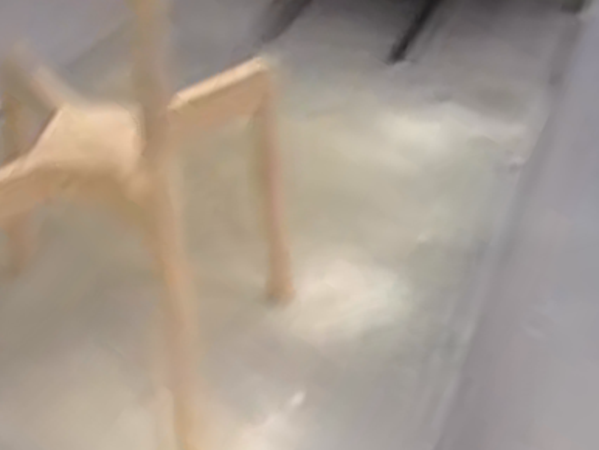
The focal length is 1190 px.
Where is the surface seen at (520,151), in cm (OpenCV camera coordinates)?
(43.5, -14.6, 236.4)

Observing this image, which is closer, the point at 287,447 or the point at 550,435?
the point at 287,447

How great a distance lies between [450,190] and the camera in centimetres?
208.4

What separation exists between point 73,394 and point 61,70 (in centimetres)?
42.0

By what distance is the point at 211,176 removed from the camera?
4.934ft

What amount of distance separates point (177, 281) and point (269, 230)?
0.613 feet

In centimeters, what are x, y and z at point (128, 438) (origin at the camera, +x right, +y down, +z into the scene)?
(-21.0, 26.1, 146.8)

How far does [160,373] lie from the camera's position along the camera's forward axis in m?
1.562

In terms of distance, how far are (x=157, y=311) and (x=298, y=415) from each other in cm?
23.1

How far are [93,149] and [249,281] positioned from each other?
0.360 metres

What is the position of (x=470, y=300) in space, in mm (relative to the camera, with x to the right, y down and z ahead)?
(262, 114, 1849)

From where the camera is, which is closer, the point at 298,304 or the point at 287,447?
the point at 287,447

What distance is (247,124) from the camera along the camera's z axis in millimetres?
1549

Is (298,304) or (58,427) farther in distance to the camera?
(298,304)

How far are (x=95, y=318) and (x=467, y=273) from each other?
601 mm

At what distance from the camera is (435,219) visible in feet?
6.601

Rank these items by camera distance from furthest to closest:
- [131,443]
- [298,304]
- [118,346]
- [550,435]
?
[550,435], [298,304], [118,346], [131,443]

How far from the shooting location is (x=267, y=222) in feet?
5.595

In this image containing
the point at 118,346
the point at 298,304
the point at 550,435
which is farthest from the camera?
the point at 550,435

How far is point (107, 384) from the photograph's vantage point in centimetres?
156.2

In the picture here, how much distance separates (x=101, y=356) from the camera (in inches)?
63.26

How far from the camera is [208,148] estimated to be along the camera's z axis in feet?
4.805

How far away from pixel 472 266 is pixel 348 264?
19.8cm
